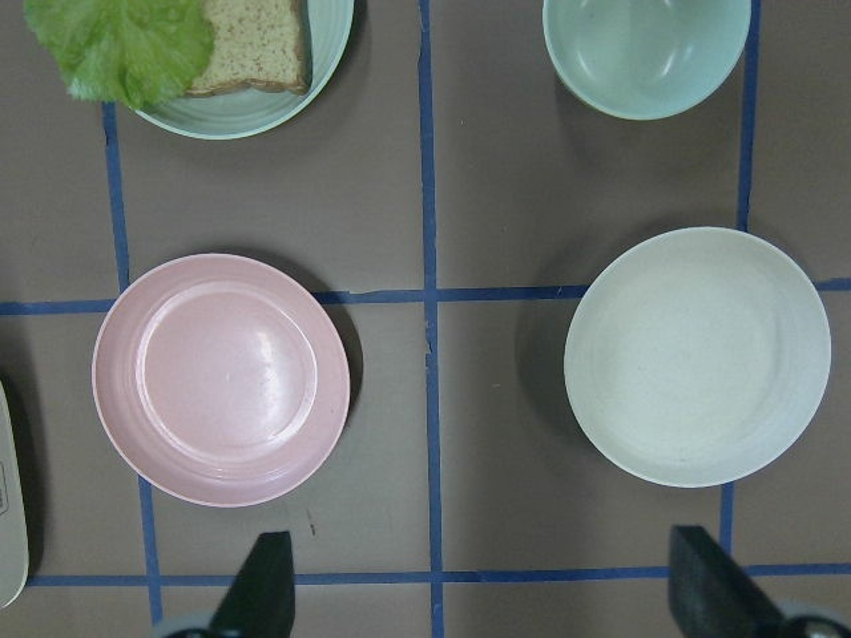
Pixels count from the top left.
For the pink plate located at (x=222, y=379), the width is 20.2 cm.
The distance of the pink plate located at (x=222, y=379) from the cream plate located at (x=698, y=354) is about 38.0 cm.
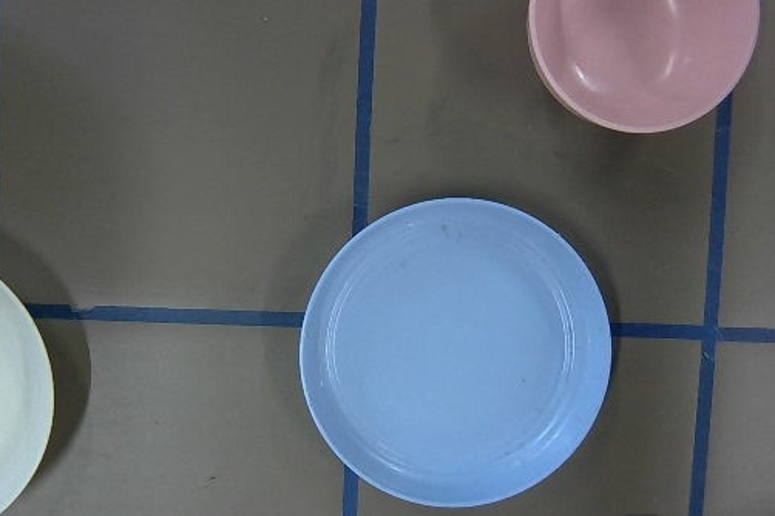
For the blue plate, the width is 20.3 cm.
